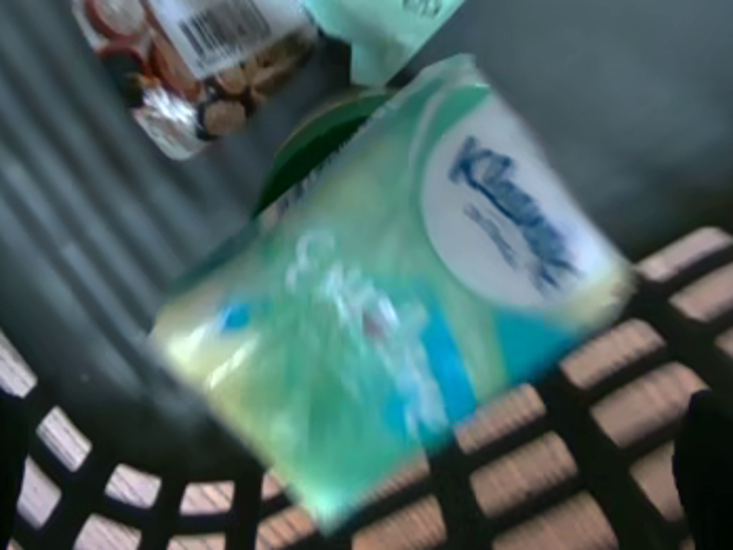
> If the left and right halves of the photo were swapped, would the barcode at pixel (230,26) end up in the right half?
Yes.
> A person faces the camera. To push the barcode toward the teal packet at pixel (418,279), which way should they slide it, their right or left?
Left.
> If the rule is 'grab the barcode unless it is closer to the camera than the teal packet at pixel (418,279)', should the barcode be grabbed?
Yes.
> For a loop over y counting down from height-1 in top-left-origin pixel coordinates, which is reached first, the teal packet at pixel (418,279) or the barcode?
The teal packet.
